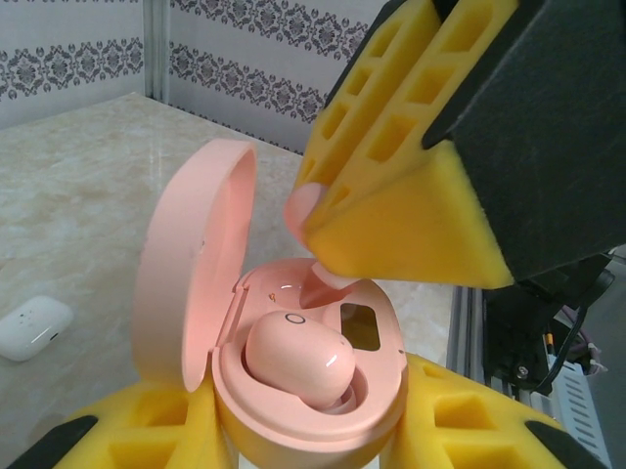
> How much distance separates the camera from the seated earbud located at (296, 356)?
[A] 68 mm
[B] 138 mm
[A] 68 mm
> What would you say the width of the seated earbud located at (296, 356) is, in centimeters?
1.4 cm.
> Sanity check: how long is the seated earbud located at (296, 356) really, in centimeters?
2.0 cm.
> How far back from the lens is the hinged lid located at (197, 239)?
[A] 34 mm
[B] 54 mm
[B] 54 mm
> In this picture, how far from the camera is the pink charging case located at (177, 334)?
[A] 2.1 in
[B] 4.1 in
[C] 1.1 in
[A] 2.1 in
